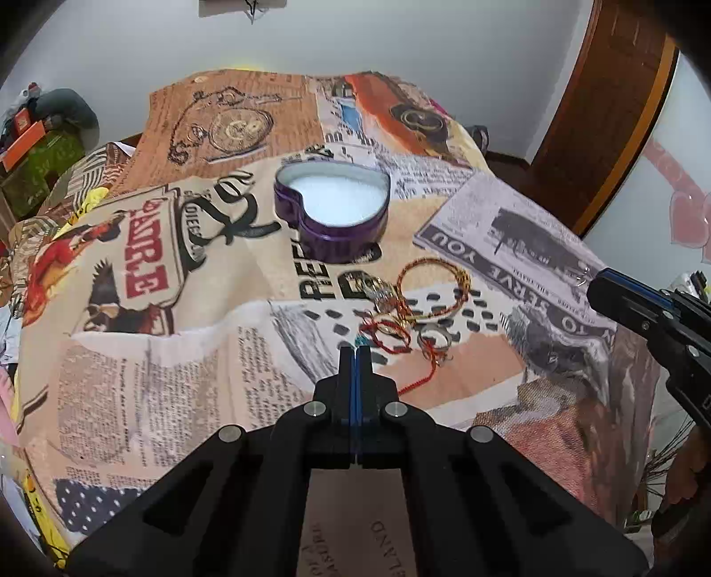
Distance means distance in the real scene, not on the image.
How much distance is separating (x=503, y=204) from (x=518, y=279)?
0.423ft

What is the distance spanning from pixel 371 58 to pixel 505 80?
35.31 inches

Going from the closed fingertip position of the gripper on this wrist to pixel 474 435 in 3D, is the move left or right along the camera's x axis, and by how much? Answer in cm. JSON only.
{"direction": "right", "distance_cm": 3.3}

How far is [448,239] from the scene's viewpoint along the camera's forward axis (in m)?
0.23

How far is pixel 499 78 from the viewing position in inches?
45.45

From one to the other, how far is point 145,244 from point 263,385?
0.17 metres

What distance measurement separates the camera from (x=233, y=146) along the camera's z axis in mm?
410

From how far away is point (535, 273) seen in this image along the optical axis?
0.703 ft

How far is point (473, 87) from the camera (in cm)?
121.6

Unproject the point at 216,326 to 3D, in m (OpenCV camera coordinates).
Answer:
(-0.088, 0.025, 0.155)

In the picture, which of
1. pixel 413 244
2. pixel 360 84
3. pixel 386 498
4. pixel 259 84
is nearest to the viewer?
pixel 386 498

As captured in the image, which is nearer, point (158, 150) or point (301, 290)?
point (301, 290)

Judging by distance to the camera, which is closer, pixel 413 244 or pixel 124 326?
pixel 124 326

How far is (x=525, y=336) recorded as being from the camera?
0.17 metres

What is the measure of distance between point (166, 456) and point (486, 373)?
0.20 metres

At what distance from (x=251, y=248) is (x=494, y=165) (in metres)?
2.02

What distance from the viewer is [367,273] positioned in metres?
0.20

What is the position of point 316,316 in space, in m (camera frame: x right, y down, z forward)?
(-0.024, 0.018, 0.161)

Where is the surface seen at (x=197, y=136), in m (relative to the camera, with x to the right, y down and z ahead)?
(-0.296, -0.280, 0.391)

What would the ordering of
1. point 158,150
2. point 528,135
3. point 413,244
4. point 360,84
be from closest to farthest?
point 413,244 < point 158,150 < point 360,84 < point 528,135

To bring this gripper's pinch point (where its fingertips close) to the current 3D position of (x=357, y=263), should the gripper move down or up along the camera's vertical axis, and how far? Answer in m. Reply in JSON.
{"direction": "up", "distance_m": 0.052}

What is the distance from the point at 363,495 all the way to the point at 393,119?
689mm

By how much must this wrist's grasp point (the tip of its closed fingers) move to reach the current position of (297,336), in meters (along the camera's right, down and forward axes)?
(-0.033, -0.006, 0.019)

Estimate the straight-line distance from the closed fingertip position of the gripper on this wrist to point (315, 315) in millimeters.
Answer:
43

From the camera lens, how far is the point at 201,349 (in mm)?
147

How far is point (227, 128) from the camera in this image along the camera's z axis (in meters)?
0.42
